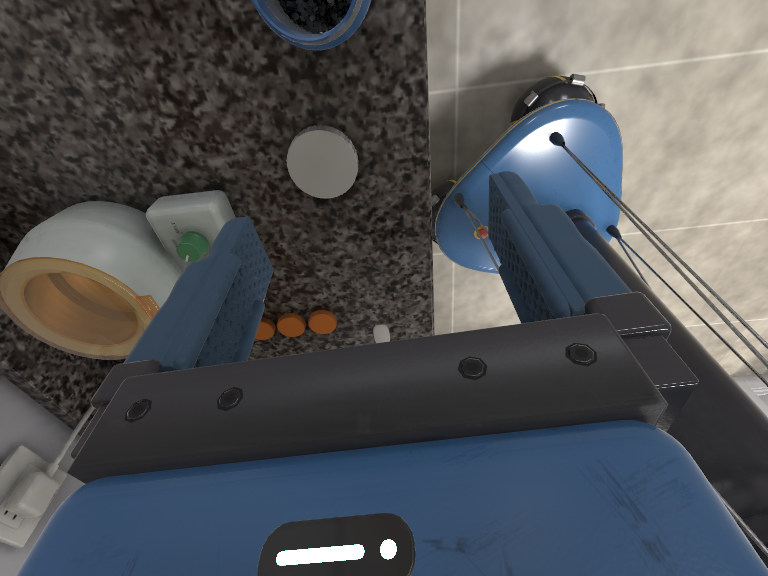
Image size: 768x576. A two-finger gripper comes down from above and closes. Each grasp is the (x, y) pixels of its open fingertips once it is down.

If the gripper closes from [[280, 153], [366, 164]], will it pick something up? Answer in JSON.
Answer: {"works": true}

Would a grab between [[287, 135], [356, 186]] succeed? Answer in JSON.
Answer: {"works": true}

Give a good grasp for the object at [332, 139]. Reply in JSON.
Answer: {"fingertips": [[279, 146], [365, 175]]}

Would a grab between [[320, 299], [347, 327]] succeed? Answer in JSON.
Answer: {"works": false, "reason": "slips"}

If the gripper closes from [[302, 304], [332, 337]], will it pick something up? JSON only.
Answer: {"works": true}

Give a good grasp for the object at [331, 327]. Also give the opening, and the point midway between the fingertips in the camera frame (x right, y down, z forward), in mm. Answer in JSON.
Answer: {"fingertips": [[309, 303], [334, 334]], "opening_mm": 70, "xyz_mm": [-88, 45, 519]}

